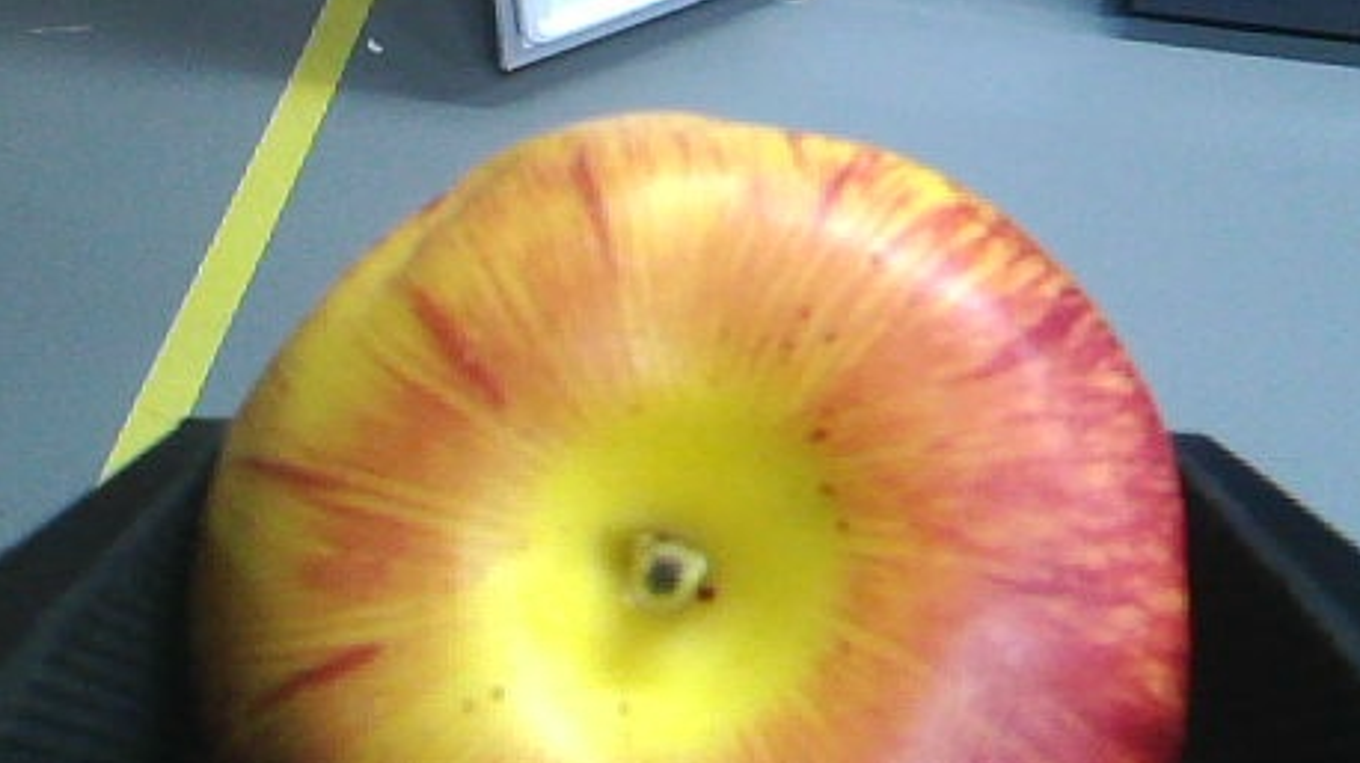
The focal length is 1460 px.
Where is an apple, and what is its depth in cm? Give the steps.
Location: (690, 538)
Edge pixels: (206, 519), (1180, 519)
Span in the image = 1180 - 206 = 974 px
Real span ≈ 6.7 cm
Depth = focal length × real span / span in the image = 1460 × 6.7 / 974 = 10.0 cm
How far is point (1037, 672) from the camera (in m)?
0.09
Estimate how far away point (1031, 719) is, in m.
0.09
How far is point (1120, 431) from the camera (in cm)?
10.1
